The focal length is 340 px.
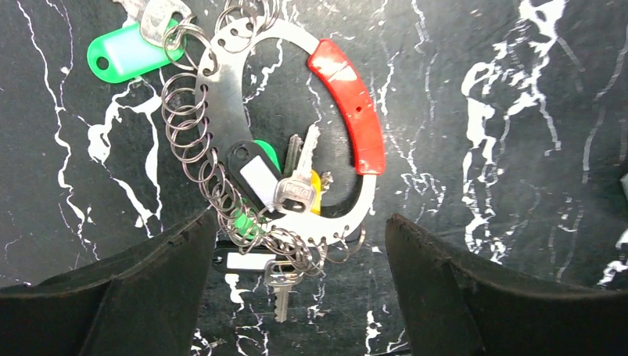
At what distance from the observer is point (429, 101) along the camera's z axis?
0.662 feet

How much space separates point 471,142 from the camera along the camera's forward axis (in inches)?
8.51

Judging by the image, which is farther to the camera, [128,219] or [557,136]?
[557,136]

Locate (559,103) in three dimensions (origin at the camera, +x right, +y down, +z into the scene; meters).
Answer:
(0.157, -0.048, 0.219)

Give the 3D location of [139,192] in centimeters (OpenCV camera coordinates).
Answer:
(-9.9, 0.8, 18.7)

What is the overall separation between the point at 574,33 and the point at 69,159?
29.7 cm

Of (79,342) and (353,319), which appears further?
(353,319)

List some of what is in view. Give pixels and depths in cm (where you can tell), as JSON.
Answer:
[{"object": "keyring", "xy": [223, 120]}, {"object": "bench", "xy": [488, 144], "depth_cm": 21.9}]

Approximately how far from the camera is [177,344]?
0.10 metres

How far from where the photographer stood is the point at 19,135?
0.545 feet

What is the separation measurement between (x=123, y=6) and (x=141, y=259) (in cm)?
13.1

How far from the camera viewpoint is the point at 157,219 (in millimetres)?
195

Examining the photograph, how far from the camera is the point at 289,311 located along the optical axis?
0.23m

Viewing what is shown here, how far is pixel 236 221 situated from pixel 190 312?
0.265 ft

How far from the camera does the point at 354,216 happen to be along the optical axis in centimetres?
20.7

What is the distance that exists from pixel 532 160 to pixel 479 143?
0.147ft

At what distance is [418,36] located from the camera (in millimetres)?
187

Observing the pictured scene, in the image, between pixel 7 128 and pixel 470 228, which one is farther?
pixel 470 228
